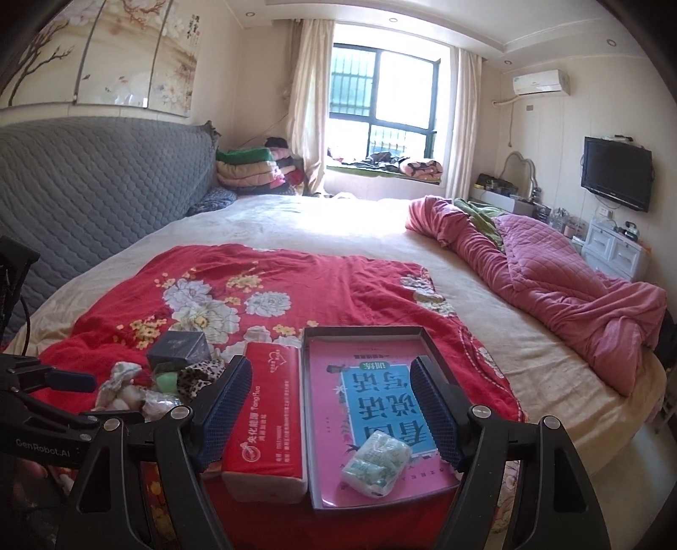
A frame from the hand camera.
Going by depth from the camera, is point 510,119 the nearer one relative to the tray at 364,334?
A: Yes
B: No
B
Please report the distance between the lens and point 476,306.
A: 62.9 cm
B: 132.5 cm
A
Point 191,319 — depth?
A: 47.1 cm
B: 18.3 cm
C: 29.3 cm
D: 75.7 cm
A
